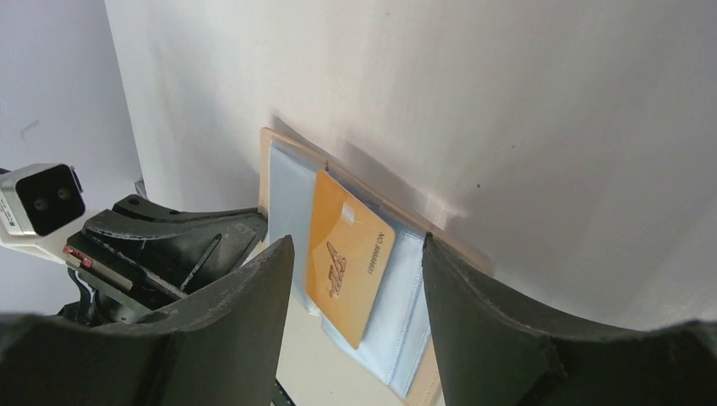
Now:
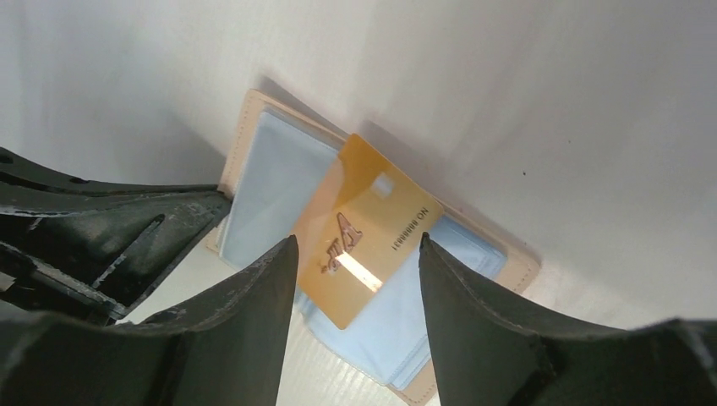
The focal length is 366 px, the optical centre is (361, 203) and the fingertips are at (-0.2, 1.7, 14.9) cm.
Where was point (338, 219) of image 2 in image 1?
[328, 248]
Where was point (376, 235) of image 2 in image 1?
[355, 261]
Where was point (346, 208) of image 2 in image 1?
[330, 237]
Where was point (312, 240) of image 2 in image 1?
[317, 267]
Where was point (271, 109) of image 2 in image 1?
[276, 142]
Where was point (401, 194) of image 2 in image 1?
[362, 220]
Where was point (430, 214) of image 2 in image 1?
[386, 237]
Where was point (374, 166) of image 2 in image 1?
[338, 197]
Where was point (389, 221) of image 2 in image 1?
[360, 246]
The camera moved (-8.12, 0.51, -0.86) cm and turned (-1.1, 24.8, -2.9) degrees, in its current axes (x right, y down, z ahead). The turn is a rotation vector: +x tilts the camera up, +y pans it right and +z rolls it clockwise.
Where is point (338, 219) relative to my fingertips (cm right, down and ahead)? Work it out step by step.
In image 1: (328, 248)
Lens distortion: small
Without the rotation = (328, 248) rotated by (1.1, -24.8, 2.9) degrees = (148, 241)
Disparity in x = 148 - 338 = -190 px
Pixels from centre = 148 - 361 = -213 px
Depth = (focal length · move right - pixels from centre · move ahead) / disparity = (366 · (-8.12) - (-213) · (-0.86)) / (-190) = (-2971.92 - 183.18) / (-190) = -3155.1 / (-190) = 16.6 cm
Right of the camera = (x - centre x) · depth / focal length = (338 - 361) · 16.6 / 366 = -1.0 cm
Down from the camera = (y - centre y) · depth / focal length = (219 - 203) · 16.6 / 366 = 0.7 cm
Offset = (right, down, depth) - fingertips = (-1.0, 0.7, 16.6) - (-0.2, 1.7, 14.9) = (-0.8, -1.0, 1.7) cm
If I closed now, would that point be between the fingertips? no
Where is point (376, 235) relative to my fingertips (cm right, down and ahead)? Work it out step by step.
In image 1: (355, 261)
Lens distortion: small
Without the rotation = (355, 261) rotated by (1.1, -24.8, 2.9) degrees = (182, 255)
Disparity in x = 182 - 376 = -194 px
Pixels from centre = 182 - 361 = -179 px
Depth = (focal length · move right - pixels from centre · move ahead) / disparity = (366 · (-8.12) - (-179) · (-0.86)) / (-194) = (-2971.92 - 153.94) / (-194) = -3125.86 / (-194) = 16.1 cm
Right of the camera = (x - centre x) · depth / focal length = (376 - 361) · 16.1 / 366 = 0.7 cm
Down from the camera = (y - centre y) · depth / focal length = (235 - 203) · 16.1 / 366 = 1.4 cm
Offset = (right, down, depth) - fingertips = (0.7, 1.4, 16.1) - (-0.2, 1.7, 14.9) = (0.9, -0.3, 1.2) cm
If I closed now, would that point be between the fingertips? maybe
